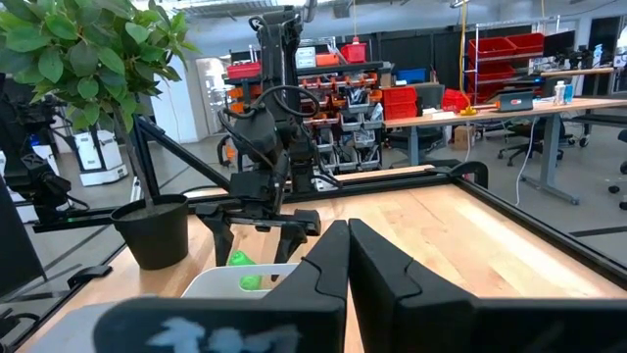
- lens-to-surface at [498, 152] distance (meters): 2.98
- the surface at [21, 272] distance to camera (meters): 1.73
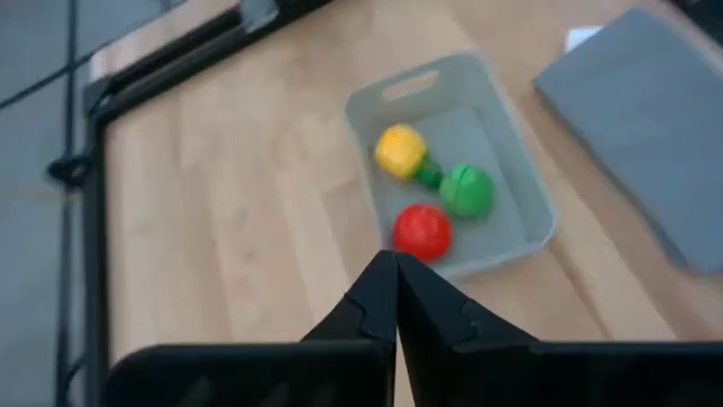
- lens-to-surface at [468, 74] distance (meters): 0.35
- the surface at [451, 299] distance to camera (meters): 0.07
